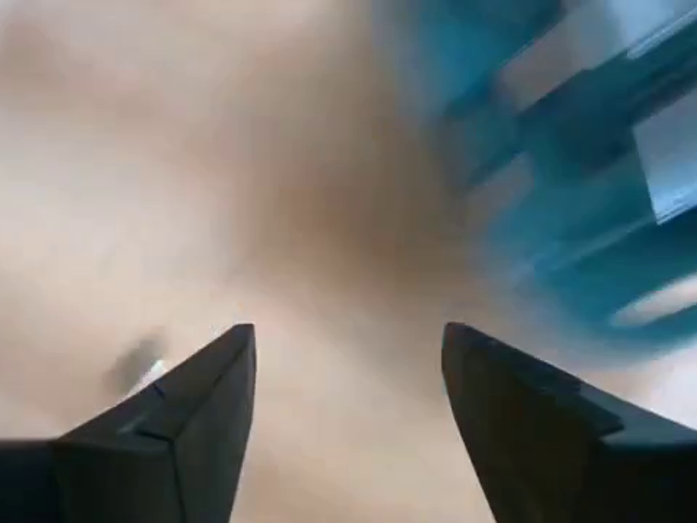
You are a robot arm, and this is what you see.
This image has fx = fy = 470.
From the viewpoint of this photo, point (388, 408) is 198 millimeters away.
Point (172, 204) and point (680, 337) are 204 millimeters apart.
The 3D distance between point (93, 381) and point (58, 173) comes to 89 millimeters.
